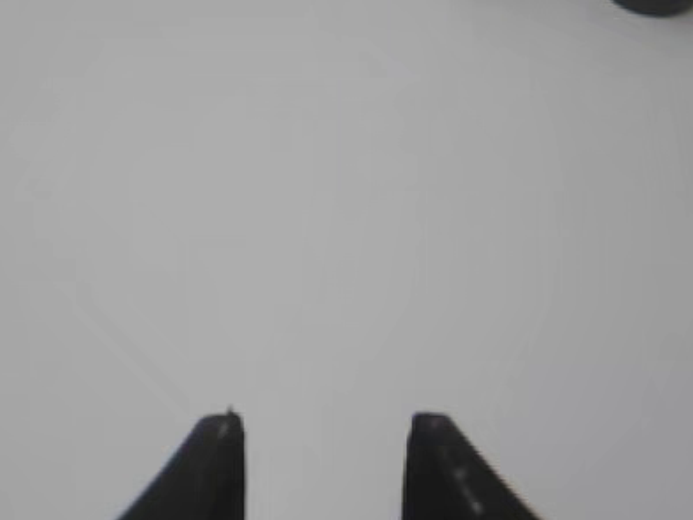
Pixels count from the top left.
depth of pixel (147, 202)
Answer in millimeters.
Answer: It's 425 millimeters away.
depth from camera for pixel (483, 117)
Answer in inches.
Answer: 18.5 inches from the camera.
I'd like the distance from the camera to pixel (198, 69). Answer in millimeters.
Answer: I'd say 487 millimeters.
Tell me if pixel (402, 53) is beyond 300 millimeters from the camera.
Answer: Yep
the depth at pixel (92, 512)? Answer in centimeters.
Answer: I'd estimate 33.0 centimeters.
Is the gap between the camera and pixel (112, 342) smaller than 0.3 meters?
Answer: Nope
